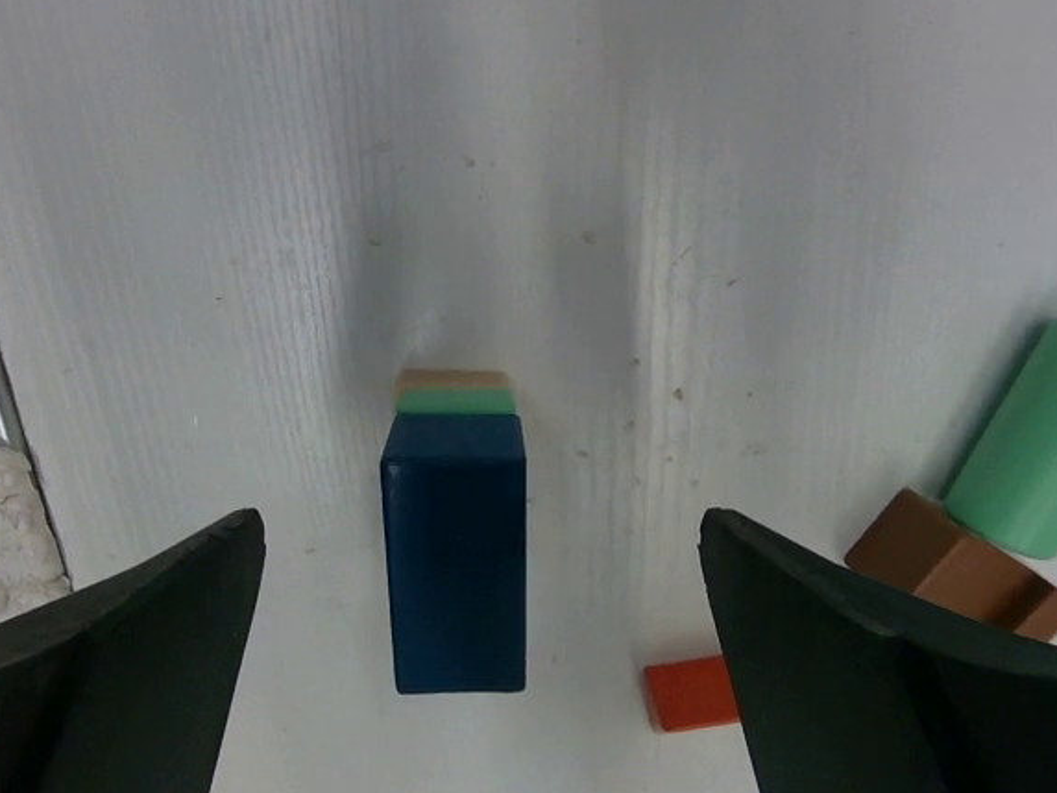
Horizontally in the image, the blue block seen at (457,553) is, relative to the brown notched block seen at (950,566), to the left.
Answer: to be horizontally centred in the photo, the red block seen at (692,692) moves left.
Moving the blue block seen at (457,553) over to the green cylinder requires a horizontal shift in the frame to the right.
direction to move the green block seen at (457,402) to reach the brown notched block seen at (950,566), left or right: right
toward the blue block seen at (457,553), the camera-relative depth direction for the red block seen at (692,692): closer
Considering only the image's vertical axis, the way the brown notched block seen at (950,566) lies from the red block seen at (692,692) is up.
